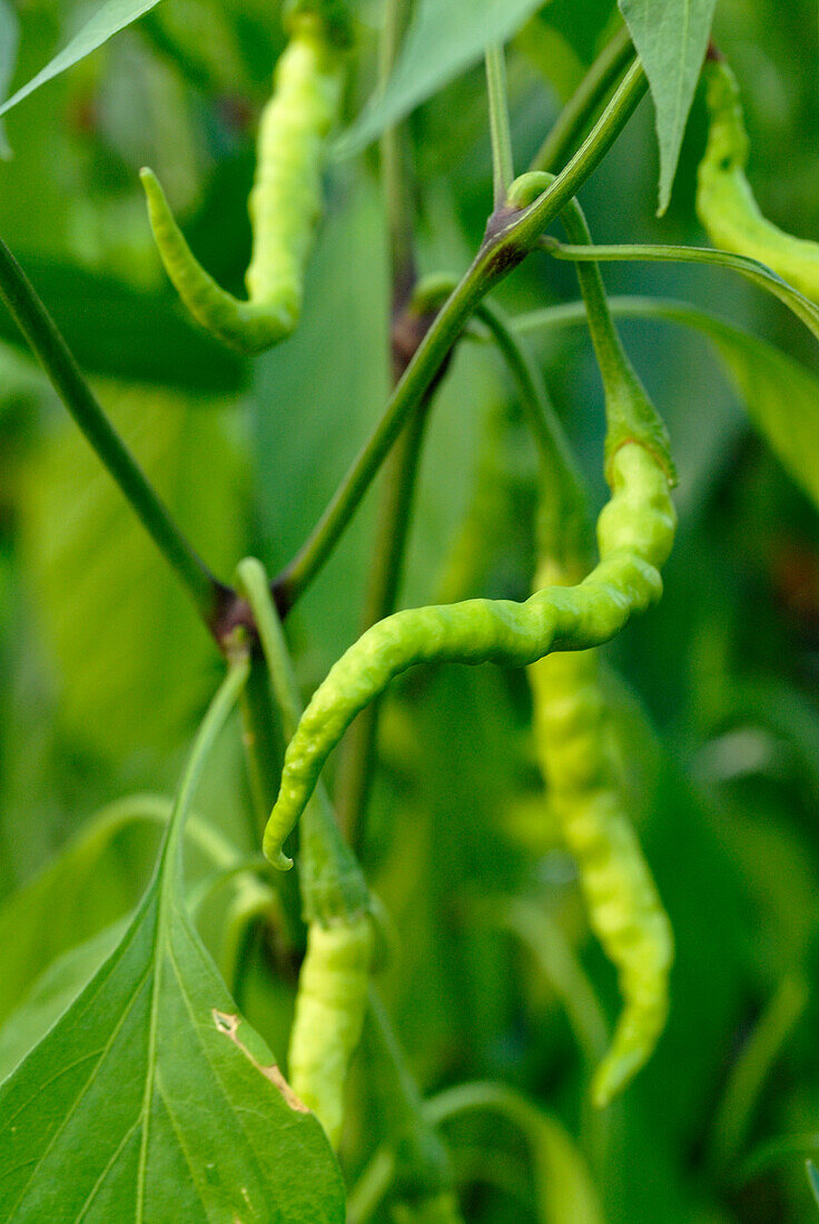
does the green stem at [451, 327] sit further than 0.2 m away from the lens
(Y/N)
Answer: Y
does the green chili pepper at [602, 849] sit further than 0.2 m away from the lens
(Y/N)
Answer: Y
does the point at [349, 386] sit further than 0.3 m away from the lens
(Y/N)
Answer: Y
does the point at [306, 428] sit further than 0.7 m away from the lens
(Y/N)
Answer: N
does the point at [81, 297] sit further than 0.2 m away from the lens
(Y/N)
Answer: Y
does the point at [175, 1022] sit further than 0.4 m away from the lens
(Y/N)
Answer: N
